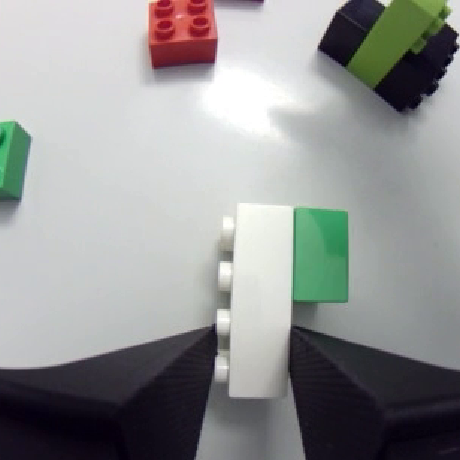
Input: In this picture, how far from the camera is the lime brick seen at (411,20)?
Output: 4.3 inches
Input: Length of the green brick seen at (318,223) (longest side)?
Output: 1.3 inches
